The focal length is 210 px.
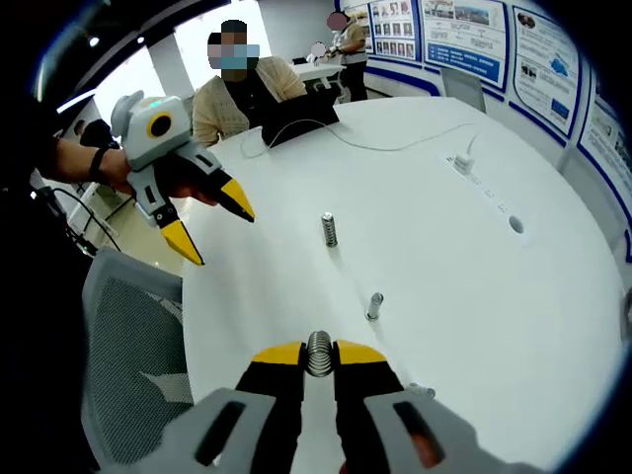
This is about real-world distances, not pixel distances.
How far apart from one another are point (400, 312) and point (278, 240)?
20.0 cm

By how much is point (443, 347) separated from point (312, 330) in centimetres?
15.9

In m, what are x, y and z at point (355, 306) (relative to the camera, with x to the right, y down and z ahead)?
(0.042, 0.074, 0.238)

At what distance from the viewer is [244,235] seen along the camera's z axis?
12.97 inches

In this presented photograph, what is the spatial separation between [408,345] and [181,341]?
344mm

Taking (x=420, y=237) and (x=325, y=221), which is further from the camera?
(x=420, y=237)

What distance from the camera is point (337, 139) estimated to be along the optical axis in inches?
18.62

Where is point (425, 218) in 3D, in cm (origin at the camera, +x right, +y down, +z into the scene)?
(16.5, -4.1, 29.6)

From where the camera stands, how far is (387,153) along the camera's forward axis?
1.348ft

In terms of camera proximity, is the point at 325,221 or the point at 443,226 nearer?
the point at 325,221

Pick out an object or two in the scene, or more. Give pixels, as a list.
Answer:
- grey mesh chair (133, 346)

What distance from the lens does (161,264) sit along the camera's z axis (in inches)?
55.61

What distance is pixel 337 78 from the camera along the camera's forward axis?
1655 mm

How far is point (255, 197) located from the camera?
385 millimetres

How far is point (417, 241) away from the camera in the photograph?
0.28 m

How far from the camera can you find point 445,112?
1.842 ft

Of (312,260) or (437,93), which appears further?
(437,93)

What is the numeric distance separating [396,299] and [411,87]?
314.3 cm
